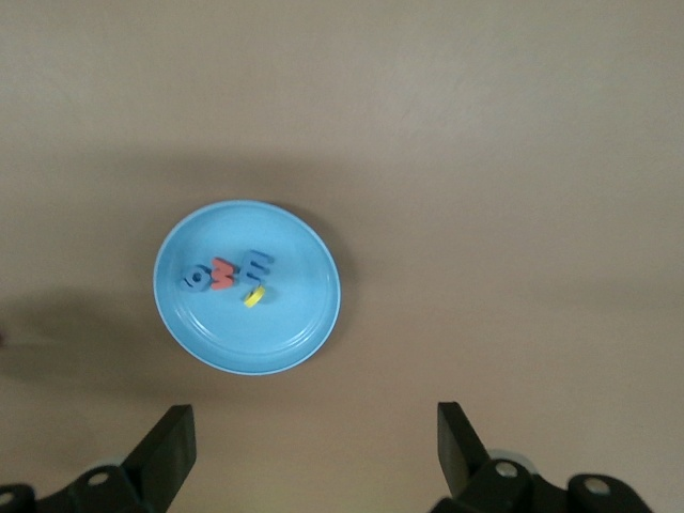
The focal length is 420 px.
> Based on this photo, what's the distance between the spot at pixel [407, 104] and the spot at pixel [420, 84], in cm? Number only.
2.1
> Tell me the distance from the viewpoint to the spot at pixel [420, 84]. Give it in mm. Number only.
396
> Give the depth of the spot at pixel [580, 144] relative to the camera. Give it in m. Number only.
0.408
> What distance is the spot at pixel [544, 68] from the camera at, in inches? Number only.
15.3
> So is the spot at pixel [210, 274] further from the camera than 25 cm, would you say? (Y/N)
Y
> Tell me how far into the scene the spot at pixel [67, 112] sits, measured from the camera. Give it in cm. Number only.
41.0
